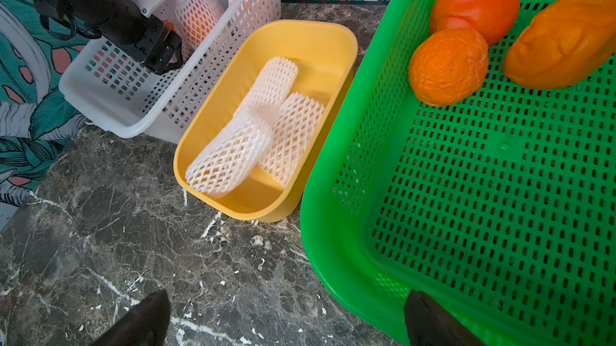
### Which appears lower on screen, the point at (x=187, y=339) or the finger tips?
the point at (x=187, y=339)

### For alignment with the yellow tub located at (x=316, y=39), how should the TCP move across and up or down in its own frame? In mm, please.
right 38 millimeters and up 82 millimeters

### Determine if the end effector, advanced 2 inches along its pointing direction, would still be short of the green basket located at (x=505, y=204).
yes

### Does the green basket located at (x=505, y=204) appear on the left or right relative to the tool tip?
right

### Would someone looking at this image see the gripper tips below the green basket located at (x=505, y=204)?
yes

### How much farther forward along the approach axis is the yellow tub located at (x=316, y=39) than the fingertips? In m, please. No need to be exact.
0.30 meters

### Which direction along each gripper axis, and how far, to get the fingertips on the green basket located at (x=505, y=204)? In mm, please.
right 201 millimeters, down 43 millimeters and forward 124 millimeters

